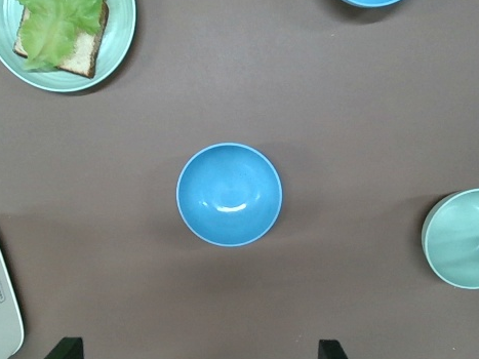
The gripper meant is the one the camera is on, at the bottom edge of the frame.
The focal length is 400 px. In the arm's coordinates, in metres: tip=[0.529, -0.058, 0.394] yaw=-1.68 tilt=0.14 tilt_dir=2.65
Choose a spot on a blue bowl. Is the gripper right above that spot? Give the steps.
Blue bowl: pixel (228, 186)
Where the gripper would land: (234, 183)
Gap right in the image ≈ -0.009 m
Gap up in the image ≈ -0.004 m
Image right, in the arm's axes = (cos(yaw), sin(yaw)) = (cos(-1.68), sin(-1.68)) = (-0.109, -0.994)
Image up, in the arm's axes = (-sin(yaw), cos(yaw)) = (0.994, -0.109)
Move = gap right · image right + gap up · image up = -0.009 · (-0.109, -0.994) + (-0.004) · (0.994, -0.109) = (-0.003, 0.009) m
New position = tip + move = (0.529, -0.058) + (-0.003, 0.009) = (0.526, -0.049) m
Length of the move = √((-0.003)² + 0.009²) = 0.009 m
Lined up (within 0.02 m)? 0.009 < 0.02, so yes
